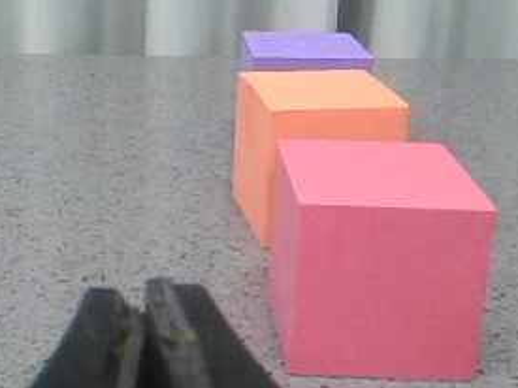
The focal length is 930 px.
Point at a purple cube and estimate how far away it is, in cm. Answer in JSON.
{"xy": [266, 51], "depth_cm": 46.9}
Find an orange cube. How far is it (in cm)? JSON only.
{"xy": [330, 102], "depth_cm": 38.4}
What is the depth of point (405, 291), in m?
0.29
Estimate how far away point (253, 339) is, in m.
0.32
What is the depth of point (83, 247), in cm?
38.9
